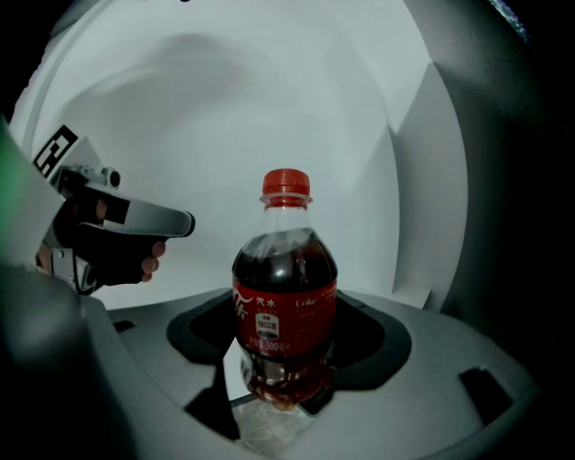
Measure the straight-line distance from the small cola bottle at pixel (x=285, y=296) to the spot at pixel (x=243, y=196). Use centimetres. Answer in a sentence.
Between the small cola bottle at pixel (x=285, y=296) and the spot at pixel (x=243, y=196), the distance is 25.6 cm.

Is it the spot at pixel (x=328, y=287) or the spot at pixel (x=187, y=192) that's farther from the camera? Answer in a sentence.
Out of the spot at pixel (x=328, y=287) and the spot at pixel (x=187, y=192), the one further from the camera is the spot at pixel (x=187, y=192).

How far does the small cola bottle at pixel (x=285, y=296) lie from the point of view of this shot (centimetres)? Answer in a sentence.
Relative to the camera, the small cola bottle at pixel (x=285, y=296) sits at a depth of 5.8 cm.

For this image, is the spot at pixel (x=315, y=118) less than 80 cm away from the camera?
yes

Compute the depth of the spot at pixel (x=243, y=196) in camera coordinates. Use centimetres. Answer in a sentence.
Seen from the camera, the spot at pixel (x=243, y=196) lies at a depth of 27.7 cm.

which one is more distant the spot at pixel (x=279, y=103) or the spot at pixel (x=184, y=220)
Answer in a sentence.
Between the spot at pixel (x=279, y=103) and the spot at pixel (x=184, y=220), the object deeper in the scene is the spot at pixel (x=279, y=103).

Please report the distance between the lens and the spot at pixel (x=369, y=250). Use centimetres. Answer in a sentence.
Looking through the camera, the spot at pixel (x=369, y=250) is about 37.5 cm away.

